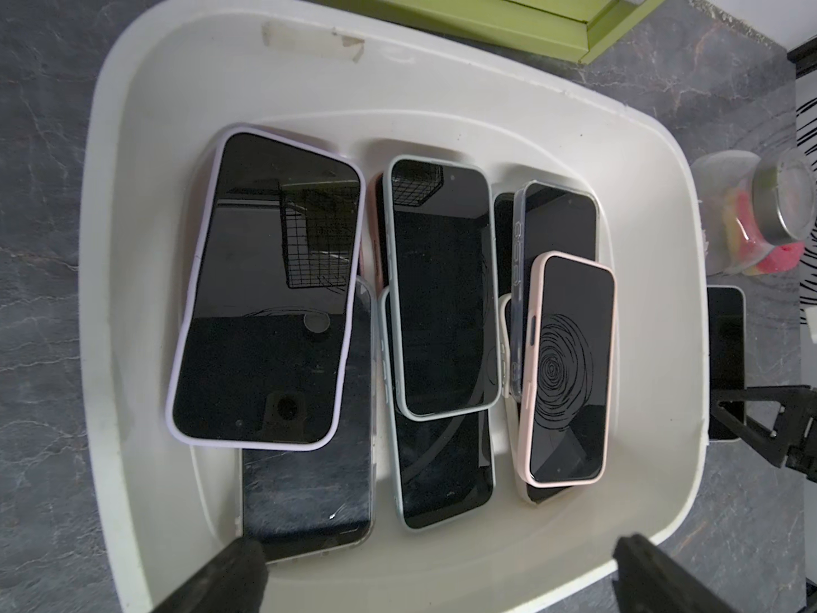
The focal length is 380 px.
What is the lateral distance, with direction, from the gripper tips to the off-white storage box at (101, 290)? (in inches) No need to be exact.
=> Looks like 4 inches left.
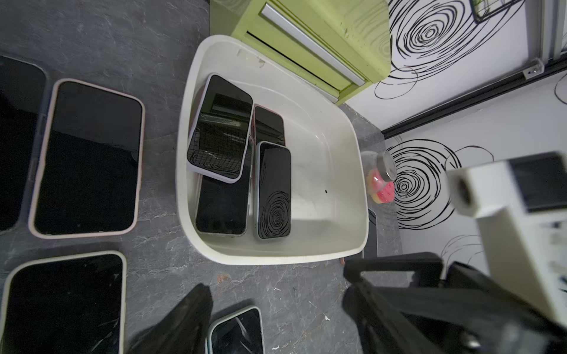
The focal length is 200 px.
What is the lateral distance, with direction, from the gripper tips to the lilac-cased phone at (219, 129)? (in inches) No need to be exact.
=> Looks like 3 inches left.
